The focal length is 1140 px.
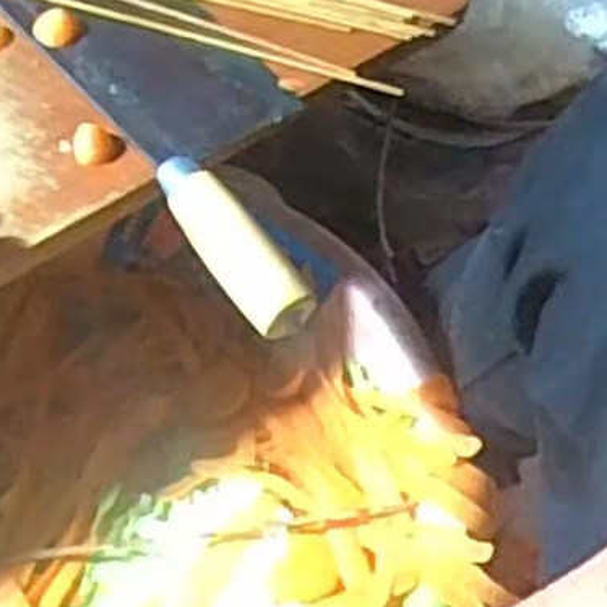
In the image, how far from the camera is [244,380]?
0.68 meters

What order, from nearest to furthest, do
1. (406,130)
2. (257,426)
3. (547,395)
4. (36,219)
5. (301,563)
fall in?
(547,395)
(36,219)
(301,563)
(257,426)
(406,130)

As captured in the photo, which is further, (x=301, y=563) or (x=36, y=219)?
(x=301, y=563)

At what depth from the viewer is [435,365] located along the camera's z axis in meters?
0.63

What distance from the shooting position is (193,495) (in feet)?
2.02

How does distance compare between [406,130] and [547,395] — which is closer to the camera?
[547,395]

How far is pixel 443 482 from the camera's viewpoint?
592mm

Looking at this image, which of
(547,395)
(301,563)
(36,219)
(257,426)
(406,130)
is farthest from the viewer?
(406,130)

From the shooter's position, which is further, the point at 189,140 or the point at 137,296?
the point at 137,296

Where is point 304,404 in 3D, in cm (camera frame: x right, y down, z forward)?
(0.0, 5.9, 67.1)

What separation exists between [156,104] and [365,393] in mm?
209

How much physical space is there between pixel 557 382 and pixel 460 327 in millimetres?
150

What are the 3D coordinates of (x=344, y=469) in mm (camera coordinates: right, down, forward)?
(22, 89, 617)

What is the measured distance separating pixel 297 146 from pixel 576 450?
446mm

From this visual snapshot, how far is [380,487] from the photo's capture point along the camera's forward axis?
1.979 feet

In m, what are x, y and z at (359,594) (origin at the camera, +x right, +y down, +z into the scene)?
(0.027, 0.142, 0.564)

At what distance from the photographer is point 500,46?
800mm

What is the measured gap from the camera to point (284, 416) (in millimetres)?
659

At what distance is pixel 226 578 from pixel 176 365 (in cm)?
15.1

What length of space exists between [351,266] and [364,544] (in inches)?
6.54

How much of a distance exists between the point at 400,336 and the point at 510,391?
11.5cm

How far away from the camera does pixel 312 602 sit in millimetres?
570

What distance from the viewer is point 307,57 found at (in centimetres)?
60.1
